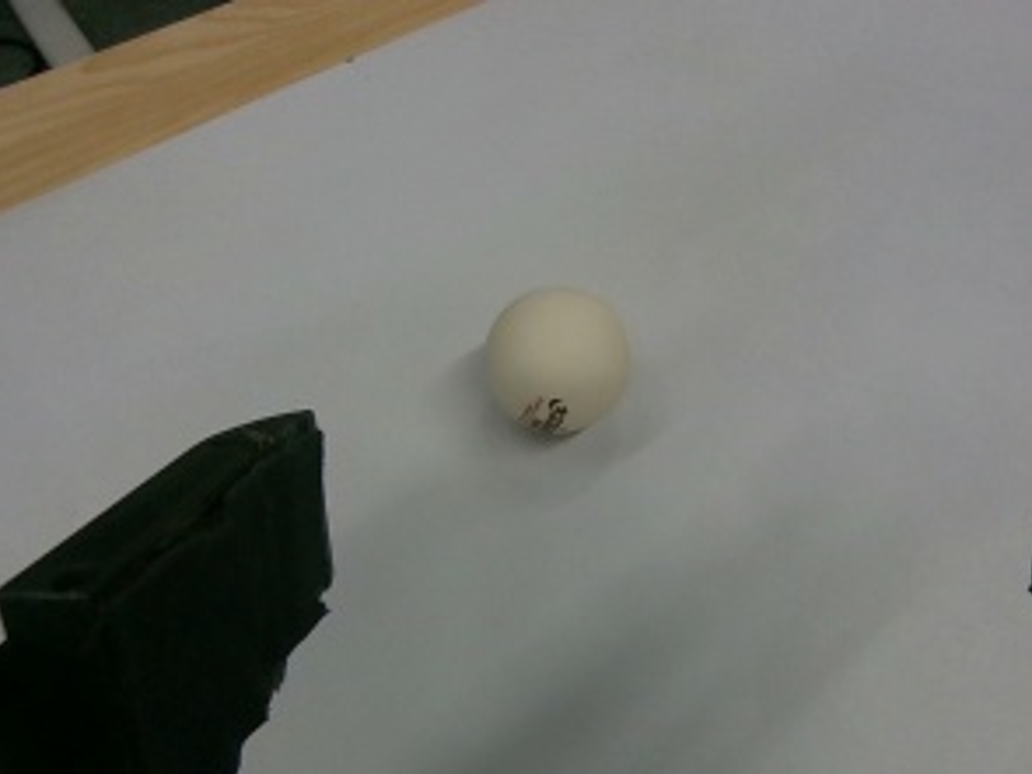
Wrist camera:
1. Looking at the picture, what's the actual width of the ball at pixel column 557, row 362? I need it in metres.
0.038 m, roughly.
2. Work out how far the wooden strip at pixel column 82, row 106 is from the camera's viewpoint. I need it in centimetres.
31.2 cm or so.
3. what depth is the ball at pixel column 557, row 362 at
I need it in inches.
Its depth is about 7.7 in.
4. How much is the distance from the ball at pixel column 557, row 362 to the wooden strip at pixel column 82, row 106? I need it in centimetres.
About 26.3 cm apart.
